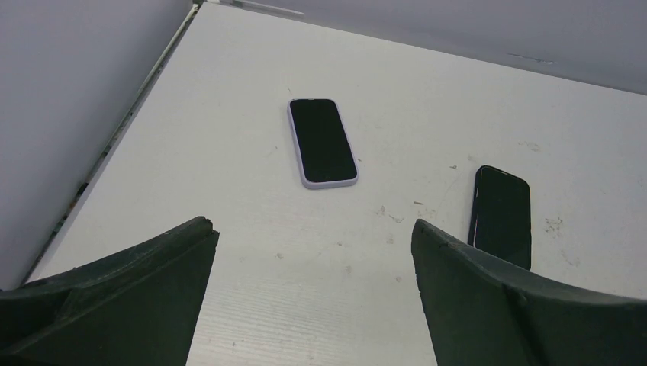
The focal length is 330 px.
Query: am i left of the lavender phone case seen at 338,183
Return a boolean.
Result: True
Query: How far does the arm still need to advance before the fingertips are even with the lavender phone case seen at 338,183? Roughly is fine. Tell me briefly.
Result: The lavender phone case seen at 338,183: 19 cm.
